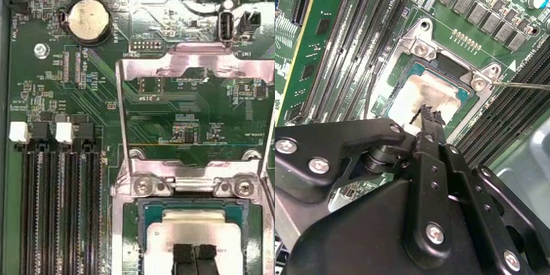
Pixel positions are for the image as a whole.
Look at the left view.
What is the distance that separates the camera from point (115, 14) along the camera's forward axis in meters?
0.188

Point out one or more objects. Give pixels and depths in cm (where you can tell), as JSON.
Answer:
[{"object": "coin battery", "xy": [89, 19], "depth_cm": 18.3}, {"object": "cpu cover", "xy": [200, 64]}]

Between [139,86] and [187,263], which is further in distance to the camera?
[139,86]

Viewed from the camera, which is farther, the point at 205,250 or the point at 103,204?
the point at 103,204

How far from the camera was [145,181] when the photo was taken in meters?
0.182

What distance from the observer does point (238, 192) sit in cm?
17.5

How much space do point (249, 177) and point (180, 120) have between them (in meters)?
0.041

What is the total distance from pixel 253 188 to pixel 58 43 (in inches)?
4.55

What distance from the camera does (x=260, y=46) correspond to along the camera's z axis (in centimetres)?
18.0

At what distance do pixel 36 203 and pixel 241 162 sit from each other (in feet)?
0.322

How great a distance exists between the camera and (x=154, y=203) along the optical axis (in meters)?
0.180

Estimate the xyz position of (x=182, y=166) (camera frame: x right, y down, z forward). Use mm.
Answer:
(21, 13, 181)

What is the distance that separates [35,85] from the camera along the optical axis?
19.2 cm

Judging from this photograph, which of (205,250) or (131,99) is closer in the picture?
(205,250)

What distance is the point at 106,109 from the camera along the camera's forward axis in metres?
0.188

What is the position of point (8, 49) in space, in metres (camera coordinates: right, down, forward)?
(-0.063, -0.043, 0.193)

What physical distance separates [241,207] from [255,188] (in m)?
0.011

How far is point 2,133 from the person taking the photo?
0.625ft
